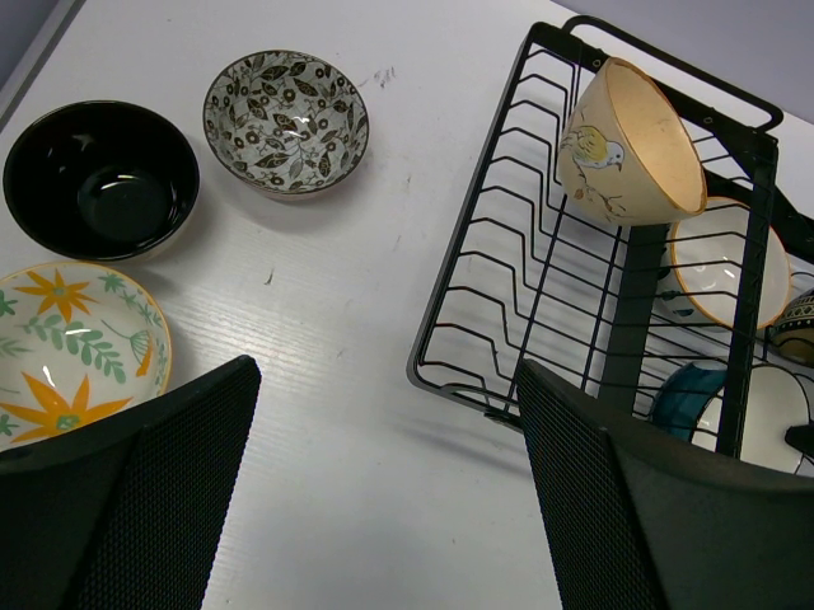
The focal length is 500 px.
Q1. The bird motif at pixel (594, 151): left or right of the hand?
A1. The bird motif at pixel (594, 151)? right.

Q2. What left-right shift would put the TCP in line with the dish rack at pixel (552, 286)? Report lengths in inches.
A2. Just about 5.2 in right.

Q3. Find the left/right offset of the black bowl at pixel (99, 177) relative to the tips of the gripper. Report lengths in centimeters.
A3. Around 21.5 cm left.

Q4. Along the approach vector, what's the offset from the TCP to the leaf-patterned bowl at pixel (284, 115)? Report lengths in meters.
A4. It's 0.295 m.

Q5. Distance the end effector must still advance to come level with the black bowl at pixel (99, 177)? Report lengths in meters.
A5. The black bowl at pixel (99, 177) is 0.213 m ahead.

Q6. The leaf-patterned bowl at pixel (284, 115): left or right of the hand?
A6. Left, that's it.

